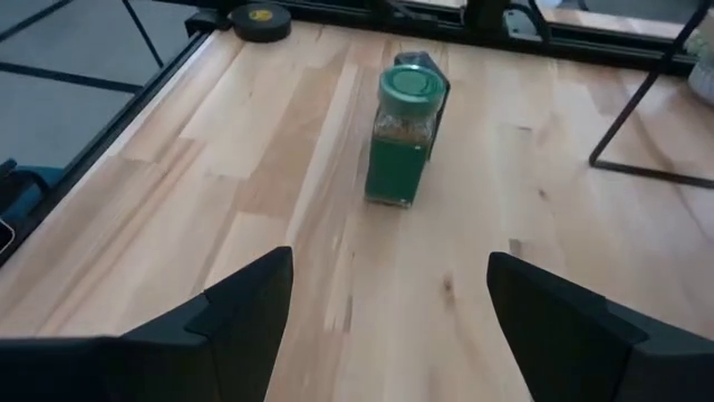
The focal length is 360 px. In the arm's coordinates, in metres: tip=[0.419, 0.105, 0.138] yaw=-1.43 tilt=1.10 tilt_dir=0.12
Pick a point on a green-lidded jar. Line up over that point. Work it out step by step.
Green-lidded jar: at (401, 136)
Spot straight below the gripper: (364, 395)
Gap right in the image ≈ 0.021 m
Gap up in the image ≈ 0.143 m
Image right, in the arm's axes = (cos(yaw), sin(yaw)) = (cos(-1.43), sin(-1.43)) = (0.140, -0.990)
Image up, in the arm's axes = (-sin(yaw), cos(yaw)) = (0.990, 0.140)
Move = gap right × image right + gap up × image up = 0.021 × (0.140, -0.990) + 0.143 × (0.990, 0.140) = (0.145, -0.001) m
Goal = tip + move = (0.419, 0.105) + (0.145, -0.001) = (0.564, 0.104) m
Distance to move = √(0.145² + (-0.001)²) = 0.145 m
Lined up before the move (within 0.02 m)? 0.145 ≥ 0.02, so no
